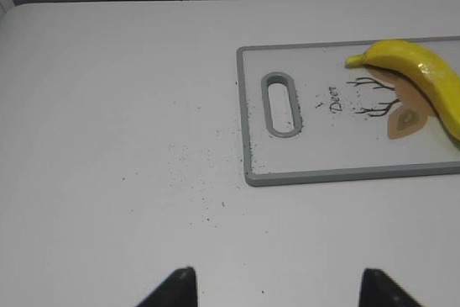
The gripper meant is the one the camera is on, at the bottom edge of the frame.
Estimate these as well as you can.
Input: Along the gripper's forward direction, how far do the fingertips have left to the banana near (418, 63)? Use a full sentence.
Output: Projected onto the approach axis, the distance from the fingertips to the banana near (418, 63) comes to 39.1 cm.
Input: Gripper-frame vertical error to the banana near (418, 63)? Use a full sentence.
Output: The up/down move of the end effector in its own frame that lines it up with the banana near (418, 63) is 4.2 cm up.
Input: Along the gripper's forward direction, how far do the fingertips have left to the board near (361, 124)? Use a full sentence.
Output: Projected onto the approach axis, the distance from the fingertips to the board near (361, 124) comes to 35.4 cm.
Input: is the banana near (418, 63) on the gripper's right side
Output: yes
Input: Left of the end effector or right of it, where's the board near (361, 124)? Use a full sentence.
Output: Compared with the jaws, the board near (361, 124) is off to the right.
